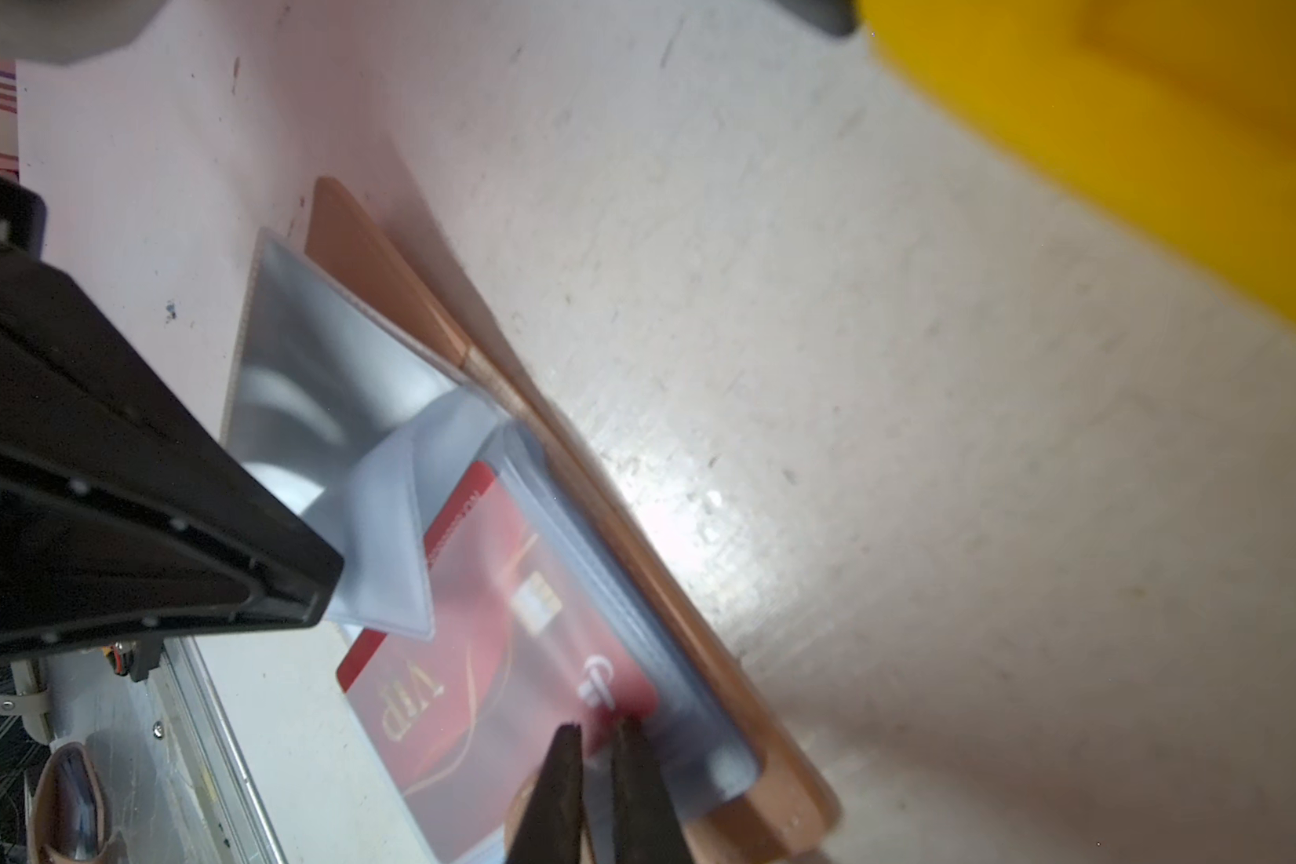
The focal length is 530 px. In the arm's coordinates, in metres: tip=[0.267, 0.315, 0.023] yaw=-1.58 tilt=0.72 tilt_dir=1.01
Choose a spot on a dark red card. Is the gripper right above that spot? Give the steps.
Dark red card: at (496, 648)
Spot straight below the gripper: (626, 722)
Offset right in the picture ≈ -0.025 m
Offset up in the picture ≈ 0.011 m
Picture right, in the arm's axes = (cos(yaw), sin(yaw)) = (cos(-1.58), sin(-1.58)) = (-0.009, -1.000)
Picture up, in the arm's axes = (-sin(yaw), cos(yaw)) = (1.000, -0.009)
Move = offset right · picture right + offset up · picture up = -0.025 · (-0.009, -1.000) + 0.011 · (1.000, -0.009) = (0.011, 0.025) m
New position = tip + move = (0.267, 0.315) + (0.011, 0.025) = (0.278, 0.340) m
Distance to move = √(0.011² + 0.025²) = 0.027 m
Lined up (within 0.02 m)? 0.027 ≥ 0.02, so no
